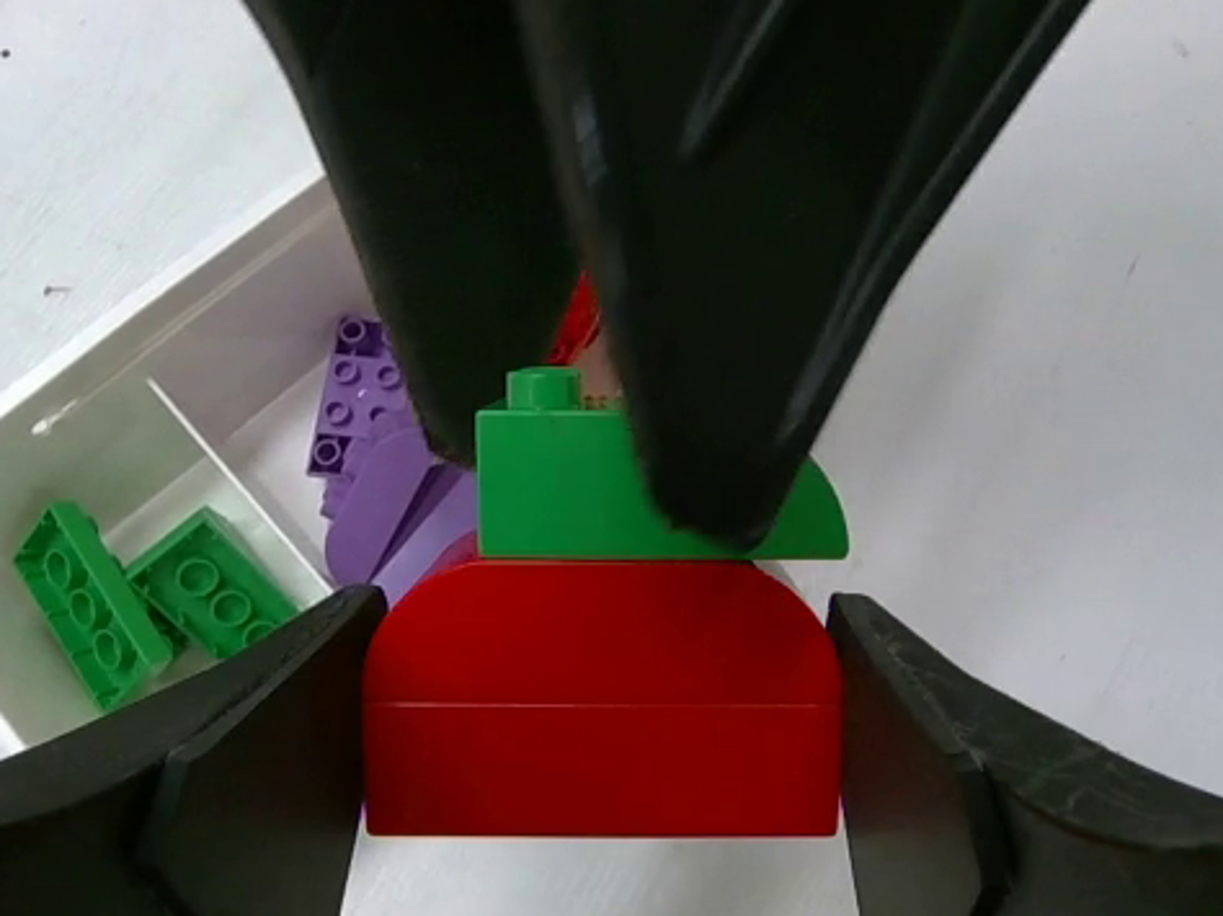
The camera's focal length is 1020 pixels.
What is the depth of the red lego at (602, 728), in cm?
13.9
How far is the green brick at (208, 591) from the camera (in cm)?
32.3
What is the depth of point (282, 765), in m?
0.107
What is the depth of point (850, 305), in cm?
9.3
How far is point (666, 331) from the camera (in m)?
0.087
